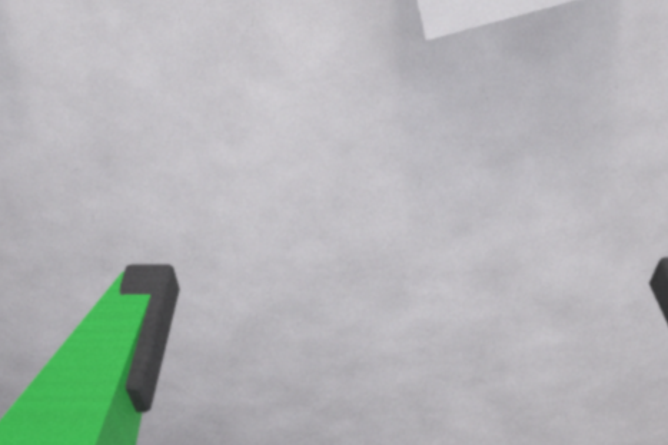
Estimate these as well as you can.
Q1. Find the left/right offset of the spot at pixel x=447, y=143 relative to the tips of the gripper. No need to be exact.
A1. 6 centimeters to the right

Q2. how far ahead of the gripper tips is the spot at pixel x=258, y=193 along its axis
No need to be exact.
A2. approximately 28 centimeters

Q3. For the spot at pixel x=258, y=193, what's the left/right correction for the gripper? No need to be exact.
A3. 7 centimeters to the left

